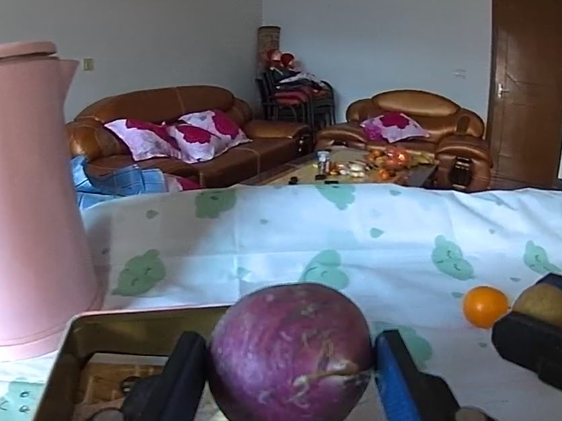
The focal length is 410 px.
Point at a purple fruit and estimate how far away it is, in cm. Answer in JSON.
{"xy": [292, 362], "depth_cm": 9.8}
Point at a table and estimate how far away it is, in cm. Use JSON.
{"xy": [369, 241], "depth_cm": 42.6}
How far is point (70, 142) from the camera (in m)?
2.213
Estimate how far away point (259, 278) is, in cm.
38.8
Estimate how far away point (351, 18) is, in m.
3.986
